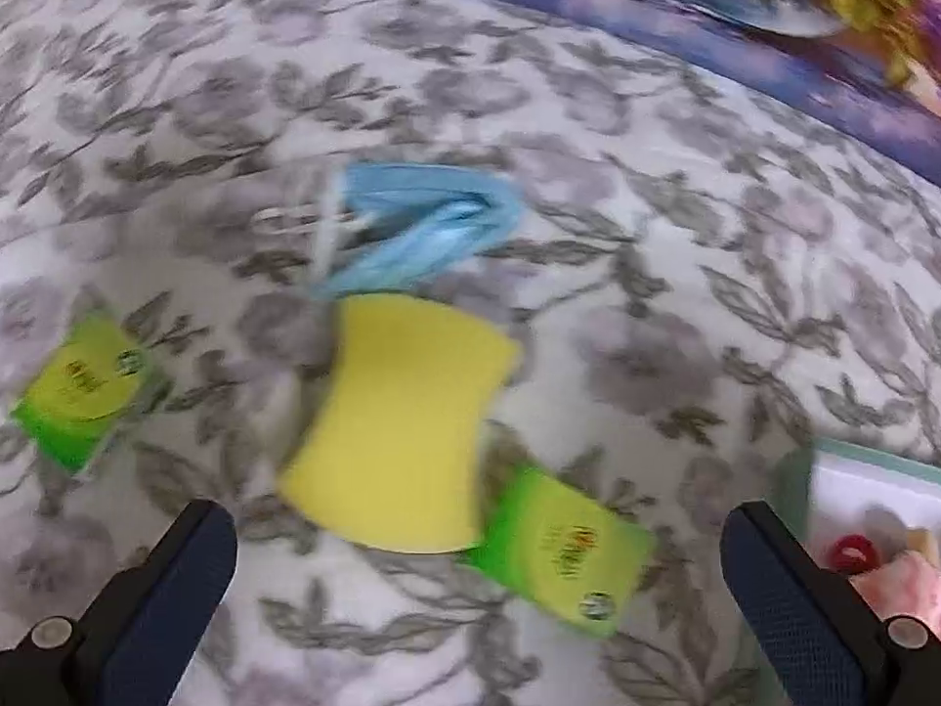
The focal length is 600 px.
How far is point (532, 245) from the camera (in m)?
0.297
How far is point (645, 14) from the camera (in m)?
0.370
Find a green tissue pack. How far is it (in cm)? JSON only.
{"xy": [561, 551], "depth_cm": 21.1}
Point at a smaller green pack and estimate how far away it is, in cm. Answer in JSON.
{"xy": [99, 377], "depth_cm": 21.6}
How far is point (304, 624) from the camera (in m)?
0.209
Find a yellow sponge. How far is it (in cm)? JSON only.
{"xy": [381, 470], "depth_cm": 20.6}
